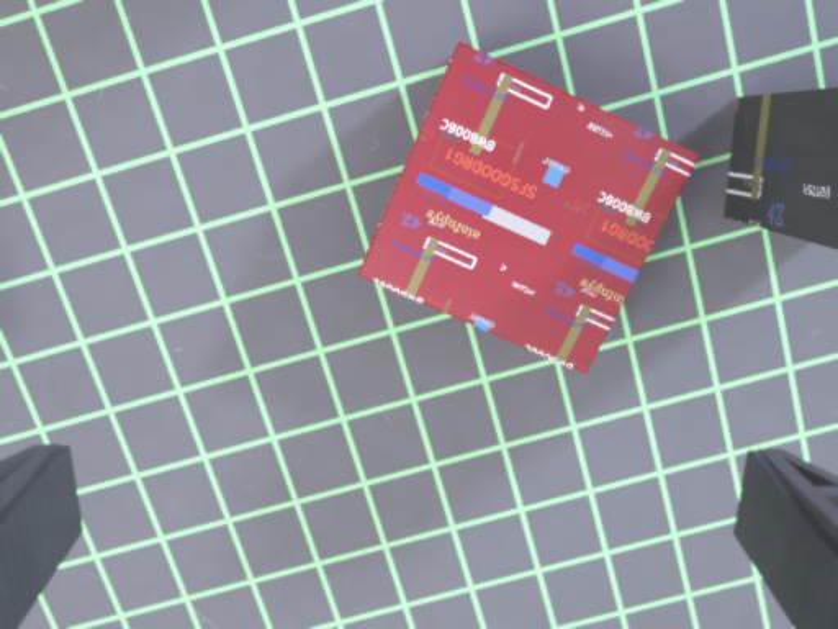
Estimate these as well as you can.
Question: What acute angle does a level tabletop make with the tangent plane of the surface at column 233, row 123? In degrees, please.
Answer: about 0 degrees

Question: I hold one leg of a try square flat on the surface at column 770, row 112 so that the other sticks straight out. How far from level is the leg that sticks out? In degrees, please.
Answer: about 0 degrees

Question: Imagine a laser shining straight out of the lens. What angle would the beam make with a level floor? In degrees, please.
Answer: about 77 degrees

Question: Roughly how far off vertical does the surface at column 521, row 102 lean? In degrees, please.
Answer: about 90 degrees

